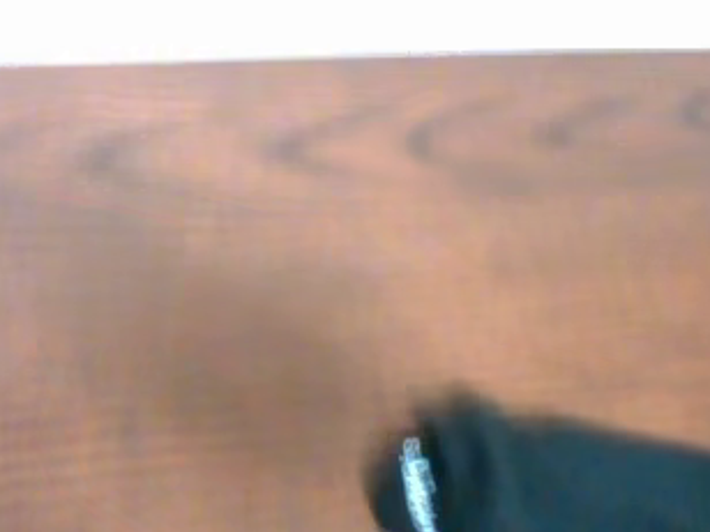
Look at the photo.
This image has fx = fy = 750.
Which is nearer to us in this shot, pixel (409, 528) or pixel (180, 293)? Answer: pixel (409, 528)
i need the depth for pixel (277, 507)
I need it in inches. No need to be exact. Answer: 15 inches
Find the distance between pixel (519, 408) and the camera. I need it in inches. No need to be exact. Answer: 17 inches
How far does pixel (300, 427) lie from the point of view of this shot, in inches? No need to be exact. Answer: 16 inches
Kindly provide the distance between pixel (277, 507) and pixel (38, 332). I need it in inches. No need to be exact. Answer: 6 inches
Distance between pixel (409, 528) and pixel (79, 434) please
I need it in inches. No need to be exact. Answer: 7 inches
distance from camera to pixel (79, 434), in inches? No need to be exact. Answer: 15 inches
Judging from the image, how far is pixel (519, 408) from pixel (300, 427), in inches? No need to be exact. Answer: 5 inches
